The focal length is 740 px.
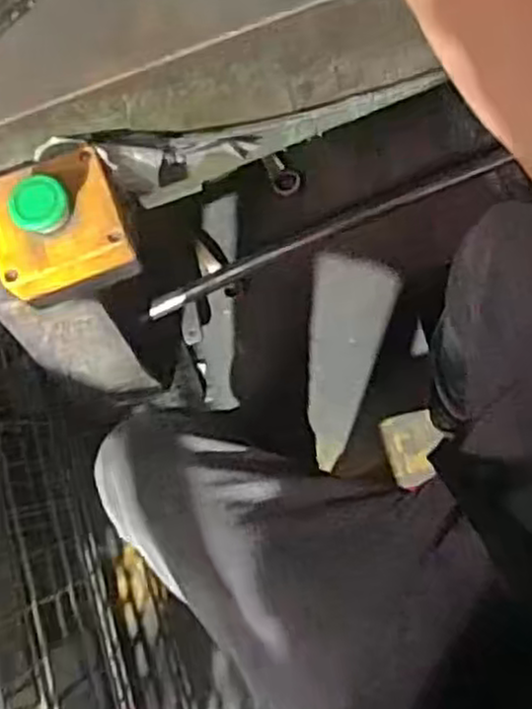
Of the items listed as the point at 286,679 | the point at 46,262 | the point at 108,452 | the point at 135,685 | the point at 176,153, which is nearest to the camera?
the point at 46,262

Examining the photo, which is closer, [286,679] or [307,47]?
[307,47]

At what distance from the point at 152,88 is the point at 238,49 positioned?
0.060 m

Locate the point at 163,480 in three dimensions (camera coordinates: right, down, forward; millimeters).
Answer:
(-86, 100, 665)

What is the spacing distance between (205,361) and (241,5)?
0.770 meters

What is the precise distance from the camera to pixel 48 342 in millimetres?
817

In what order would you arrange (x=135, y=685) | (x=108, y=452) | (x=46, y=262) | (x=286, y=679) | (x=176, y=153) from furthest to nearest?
(x=135, y=685) → (x=108, y=452) → (x=286, y=679) → (x=176, y=153) → (x=46, y=262)

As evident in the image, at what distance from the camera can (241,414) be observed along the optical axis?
3.788 ft

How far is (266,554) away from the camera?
1.957ft

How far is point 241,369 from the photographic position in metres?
1.165

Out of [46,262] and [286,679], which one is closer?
[46,262]

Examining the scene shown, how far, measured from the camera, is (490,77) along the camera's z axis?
11.85 inches

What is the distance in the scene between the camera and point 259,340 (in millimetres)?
1169

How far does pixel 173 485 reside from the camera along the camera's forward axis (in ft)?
2.175

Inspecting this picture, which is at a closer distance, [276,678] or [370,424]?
[276,678]

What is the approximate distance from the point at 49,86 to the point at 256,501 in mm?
354

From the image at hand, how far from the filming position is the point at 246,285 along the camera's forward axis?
1.176m

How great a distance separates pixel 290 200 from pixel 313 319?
197 mm

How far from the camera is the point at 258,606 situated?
1.939 ft

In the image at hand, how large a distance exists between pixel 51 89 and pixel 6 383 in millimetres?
695

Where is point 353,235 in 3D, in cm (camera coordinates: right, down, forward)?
(14.3, -19.9, 117.1)

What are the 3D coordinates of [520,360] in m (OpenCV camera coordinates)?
(0.215, 0.001, 0.621)

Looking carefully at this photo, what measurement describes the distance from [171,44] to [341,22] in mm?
120
